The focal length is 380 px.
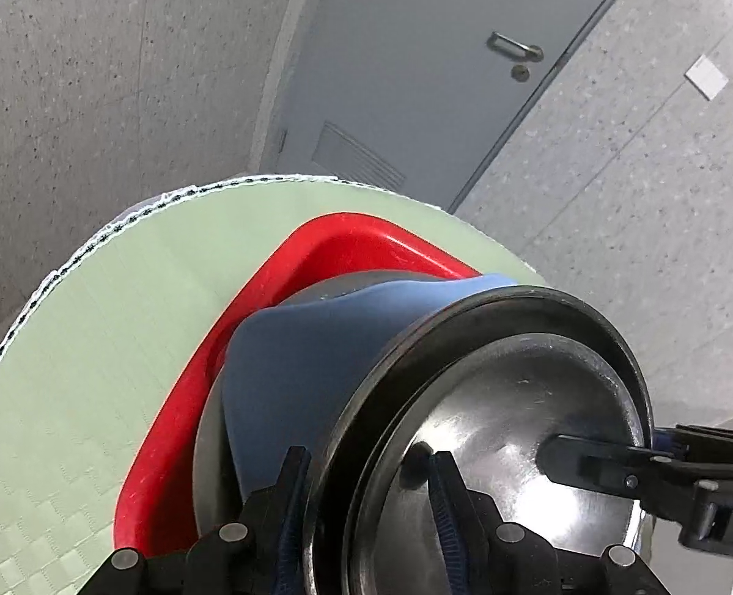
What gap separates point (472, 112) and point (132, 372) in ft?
3.04

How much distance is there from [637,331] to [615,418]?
893 mm

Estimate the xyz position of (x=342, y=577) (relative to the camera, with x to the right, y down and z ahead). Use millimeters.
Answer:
(-7, 79, 86)

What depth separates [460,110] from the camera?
871 millimetres

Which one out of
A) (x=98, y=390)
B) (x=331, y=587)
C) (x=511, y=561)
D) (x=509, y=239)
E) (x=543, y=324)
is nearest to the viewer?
(x=511, y=561)

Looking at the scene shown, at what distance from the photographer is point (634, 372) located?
0.14m

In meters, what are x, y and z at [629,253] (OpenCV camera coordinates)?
(0.613, -0.127, 0.730)

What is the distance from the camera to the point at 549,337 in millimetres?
125

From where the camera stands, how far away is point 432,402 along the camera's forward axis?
10.7cm

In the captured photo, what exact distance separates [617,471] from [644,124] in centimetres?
77.7

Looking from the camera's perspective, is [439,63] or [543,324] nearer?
[543,324]

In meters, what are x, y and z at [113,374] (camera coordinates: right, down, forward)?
(-0.168, 0.044, 0.206)

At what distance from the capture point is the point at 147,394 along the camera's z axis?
8.21 inches

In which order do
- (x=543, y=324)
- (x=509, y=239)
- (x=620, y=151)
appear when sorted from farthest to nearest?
(x=509, y=239), (x=620, y=151), (x=543, y=324)

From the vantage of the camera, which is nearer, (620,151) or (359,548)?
(359,548)

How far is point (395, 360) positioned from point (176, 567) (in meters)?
0.08

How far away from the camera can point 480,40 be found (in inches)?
28.32

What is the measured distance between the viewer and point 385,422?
104 mm

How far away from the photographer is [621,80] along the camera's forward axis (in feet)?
1.78

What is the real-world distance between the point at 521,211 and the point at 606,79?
1.351 ft

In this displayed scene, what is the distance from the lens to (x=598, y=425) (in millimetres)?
136

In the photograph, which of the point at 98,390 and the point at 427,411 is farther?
the point at 98,390

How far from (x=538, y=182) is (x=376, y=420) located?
87.5cm
